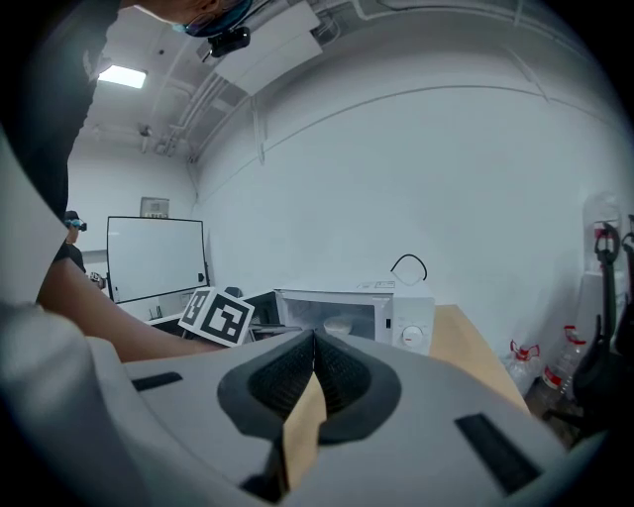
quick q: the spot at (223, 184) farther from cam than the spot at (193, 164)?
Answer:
no
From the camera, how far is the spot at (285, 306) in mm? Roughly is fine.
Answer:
436mm
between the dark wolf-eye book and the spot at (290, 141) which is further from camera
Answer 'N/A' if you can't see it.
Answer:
N/A
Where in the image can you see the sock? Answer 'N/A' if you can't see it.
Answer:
N/A
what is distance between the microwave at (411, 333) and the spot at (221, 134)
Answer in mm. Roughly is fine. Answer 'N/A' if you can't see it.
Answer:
2800mm
